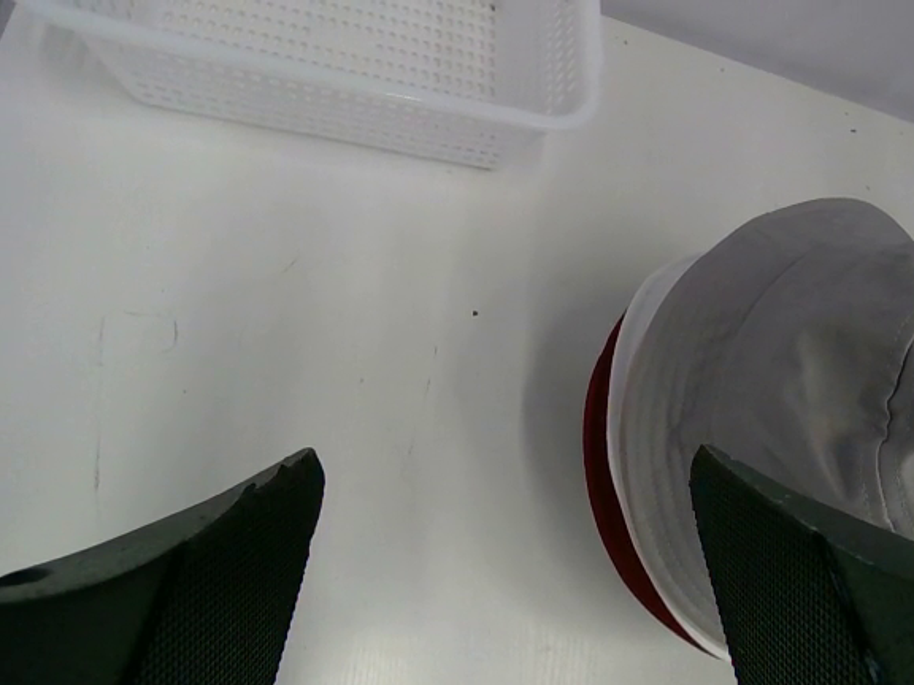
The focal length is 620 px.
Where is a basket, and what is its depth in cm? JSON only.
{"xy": [451, 80], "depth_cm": 51.2}
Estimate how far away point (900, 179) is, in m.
0.668
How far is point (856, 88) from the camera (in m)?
0.685
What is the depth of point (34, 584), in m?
0.071
